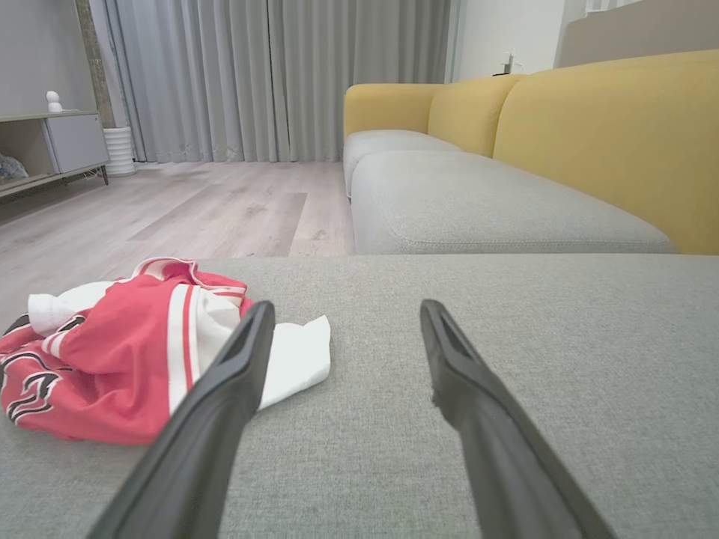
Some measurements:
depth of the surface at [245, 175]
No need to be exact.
118 in

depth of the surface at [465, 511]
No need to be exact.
7 in

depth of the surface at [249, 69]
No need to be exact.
133 in

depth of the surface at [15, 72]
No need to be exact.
86 in

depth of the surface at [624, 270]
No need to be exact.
17 in

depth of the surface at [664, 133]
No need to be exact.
31 in

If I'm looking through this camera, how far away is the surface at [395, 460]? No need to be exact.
8 in

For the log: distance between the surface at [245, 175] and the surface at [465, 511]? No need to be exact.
123 in

